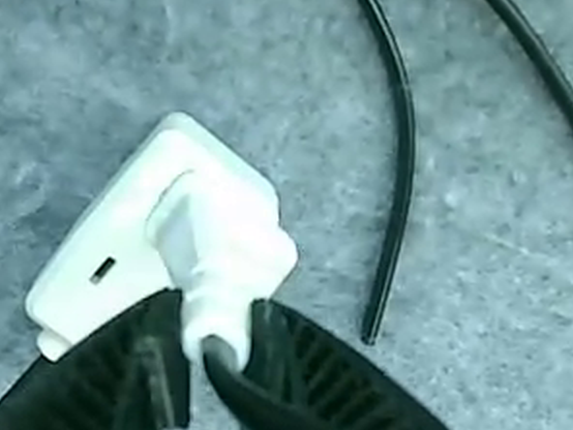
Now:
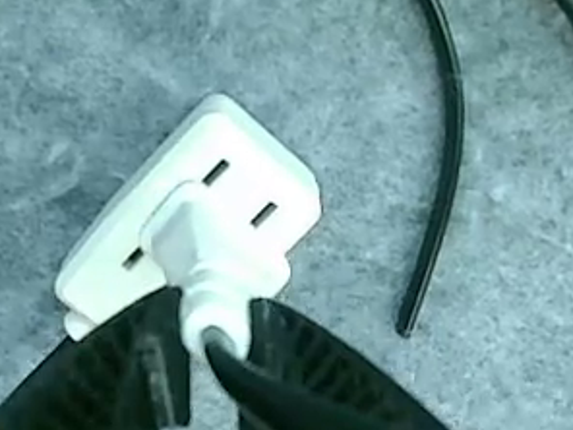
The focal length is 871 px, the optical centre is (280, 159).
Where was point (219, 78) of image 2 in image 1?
[178, 97]
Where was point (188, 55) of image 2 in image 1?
[148, 75]
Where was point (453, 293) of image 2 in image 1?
[415, 300]
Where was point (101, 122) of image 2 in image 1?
[66, 143]
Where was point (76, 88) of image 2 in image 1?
[41, 110]
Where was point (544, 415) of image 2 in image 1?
[511, 419]
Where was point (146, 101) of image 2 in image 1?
[108, 121]
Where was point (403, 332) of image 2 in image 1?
[367, 339]
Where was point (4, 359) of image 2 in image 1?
out of view
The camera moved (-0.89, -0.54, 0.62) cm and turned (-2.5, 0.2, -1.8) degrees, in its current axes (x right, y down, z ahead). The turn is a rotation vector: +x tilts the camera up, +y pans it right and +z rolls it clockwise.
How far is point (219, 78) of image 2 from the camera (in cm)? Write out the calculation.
Same point in image 1: (178, 97)
Lens distortion: small
Without the rotation = (178, 97) rotated by (2.5, -0.2, 1.8) degrees = (177, 55)
Disparity in x = 177 - 219 = -42 px
Pixels from centre = 177 - 280 = -103 px
Depth = (focal length * move right - pixels from centre * move ahead) / disparity = (871 * (-0.89) - (-103) * 0.62) / (-42) = (-775.19 - (-63.86)) / (-42) = -711.33 / (-42) = 16.9 cm
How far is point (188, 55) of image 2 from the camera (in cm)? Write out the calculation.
Same point in image 1: (148, 75)
Lens distortion: small
Without the rotation = (148, 75) rotated by (2.5, -0.2, 1.8) degrees = (148, 32)
Disparity in x = 148 - 188 = -40 px
Pixels from centre = 148 - 280 = -132 px
Depth = (focal length * move right - pixels from centre * move ahead) / disparity = (871 * (-0.89) - (-132) * 0.62) / (-40) = (-775.19 - (-81.84)) / (-40) = -693.35 / (-40) = 17.3 cm
